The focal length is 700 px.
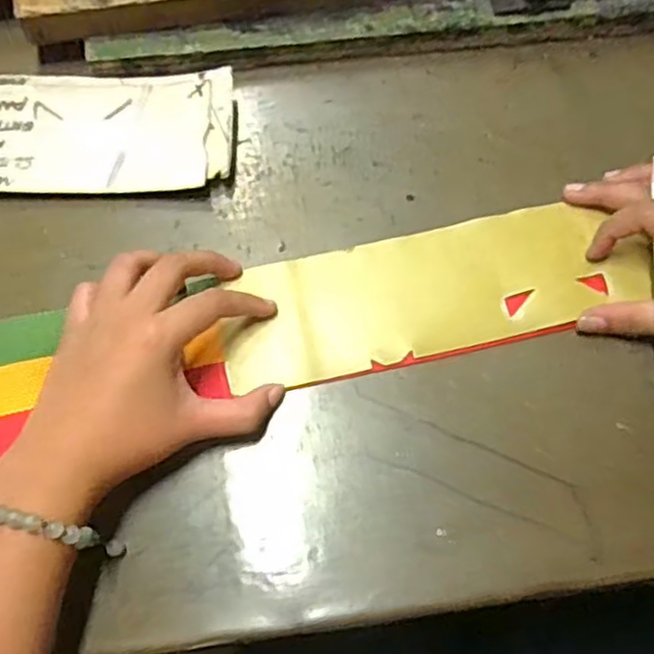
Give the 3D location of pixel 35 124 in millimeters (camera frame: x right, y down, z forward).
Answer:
(-179, -123, 449)

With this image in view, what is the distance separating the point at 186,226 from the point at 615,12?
0.308 m

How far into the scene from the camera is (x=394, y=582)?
35.6 cm

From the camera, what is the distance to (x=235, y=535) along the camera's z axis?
369mm

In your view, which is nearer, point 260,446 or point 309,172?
point 260,446

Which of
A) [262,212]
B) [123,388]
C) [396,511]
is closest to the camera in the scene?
[123,388]

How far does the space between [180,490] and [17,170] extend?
0.721ft

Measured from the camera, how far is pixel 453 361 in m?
0.395

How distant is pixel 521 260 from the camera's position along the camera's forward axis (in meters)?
0.413

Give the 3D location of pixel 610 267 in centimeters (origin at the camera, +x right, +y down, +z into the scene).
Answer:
(16.6, -3.4, 41.0)

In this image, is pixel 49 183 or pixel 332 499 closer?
pixel 332 499

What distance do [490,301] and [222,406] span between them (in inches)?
6.48

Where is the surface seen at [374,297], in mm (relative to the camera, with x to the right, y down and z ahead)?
(27, -16, 405)

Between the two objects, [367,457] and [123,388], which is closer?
[123,388]

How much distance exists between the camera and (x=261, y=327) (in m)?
0.403

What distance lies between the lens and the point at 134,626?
349 millimetres

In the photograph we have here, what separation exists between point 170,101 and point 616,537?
364mm

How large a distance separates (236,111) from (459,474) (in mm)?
259

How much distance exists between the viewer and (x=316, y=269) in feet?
1.351

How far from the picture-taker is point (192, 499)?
0.374m

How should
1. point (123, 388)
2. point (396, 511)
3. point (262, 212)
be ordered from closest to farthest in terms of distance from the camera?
point (123, 388), point (396, 511), point (262, 212)

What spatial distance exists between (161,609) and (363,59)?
354 mm

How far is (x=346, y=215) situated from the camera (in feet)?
1.413
